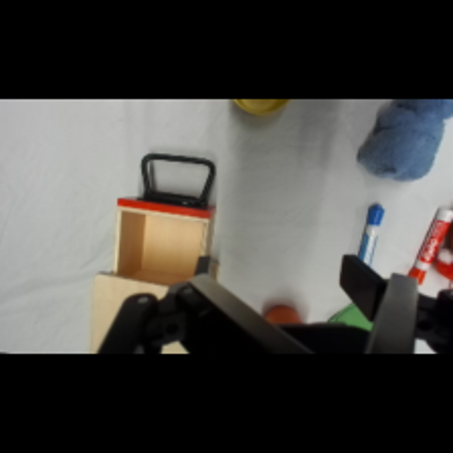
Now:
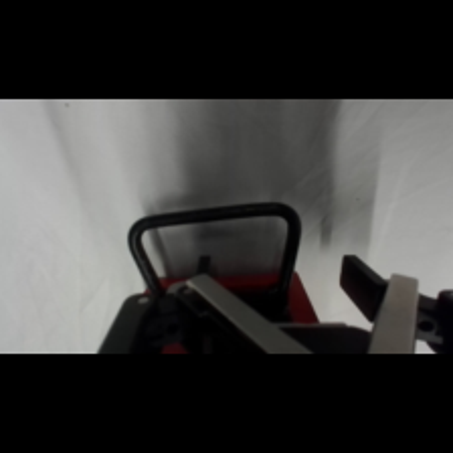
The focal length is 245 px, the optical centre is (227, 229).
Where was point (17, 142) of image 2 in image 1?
[93, 131]
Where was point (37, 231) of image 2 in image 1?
[87, 174]
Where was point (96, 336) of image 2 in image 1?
[99, 241]
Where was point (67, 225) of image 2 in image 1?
[103, 174]
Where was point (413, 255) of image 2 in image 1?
[269, 223]
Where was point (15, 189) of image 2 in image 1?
[84, 151]
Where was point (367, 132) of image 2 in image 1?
[247, 158]
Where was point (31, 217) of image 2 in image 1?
[87, 167]
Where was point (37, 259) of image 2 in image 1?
[82, 189]
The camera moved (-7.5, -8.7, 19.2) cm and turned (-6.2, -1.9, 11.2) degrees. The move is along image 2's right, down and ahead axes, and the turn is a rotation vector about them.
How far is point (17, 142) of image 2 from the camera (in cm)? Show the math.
Same point in image 1: (93, 131)
Lens distortion: small
Corrected for the turn = (93, 131) rotated by (6.2, 1.9, -11.2) degrees = (78, 130)
Shift in x = 78 − 17 = 61 px
Pixels from centre = 78 − 227 = -149 px
Depth = (focal length × move right − pixels from centre × move ahead) ÷ shift = (245 × (-7.5) − (-149) × 19.2) ÷ 61 = (-1837.5 − (-2860.8)) ÷ 61 = 1023.3 ÷ 61 = 16.8 cm
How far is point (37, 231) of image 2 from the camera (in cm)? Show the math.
Same point in image 1: (87, 174)
Lens distortion: small
Corrected for the turn = (87, 174) rotated by (6.2, 1.9, -11.2) degrees = (84, 175)
Shift in y = 175 − 231 = -56 px
Pixels from centre = 175 − 229 = -54 px
Depth = (focal length × move down − pixels from centre × move ahead) ÷ shift = (245 × (-8.7) − (-54) × 19.2) ÷ (-56) = (-2131.5 − (-1036.8)) ÷ (-56) = -1094.7 ÷ (-56) = 19.5 cm
